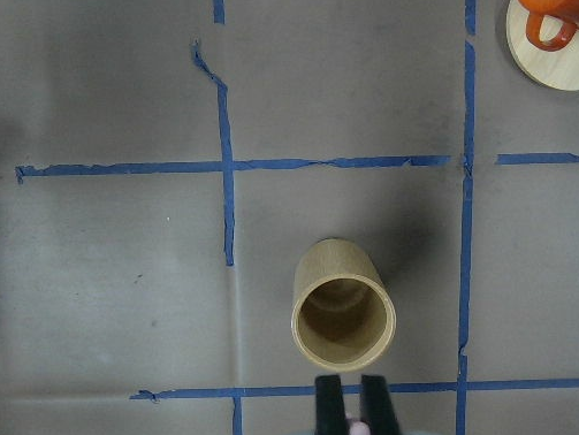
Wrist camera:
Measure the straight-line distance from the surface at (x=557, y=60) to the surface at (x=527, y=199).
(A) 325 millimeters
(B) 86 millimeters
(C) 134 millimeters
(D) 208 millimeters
C
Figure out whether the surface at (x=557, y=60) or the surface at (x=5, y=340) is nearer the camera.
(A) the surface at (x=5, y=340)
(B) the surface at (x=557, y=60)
B
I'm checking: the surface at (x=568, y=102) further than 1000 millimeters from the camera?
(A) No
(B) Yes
A
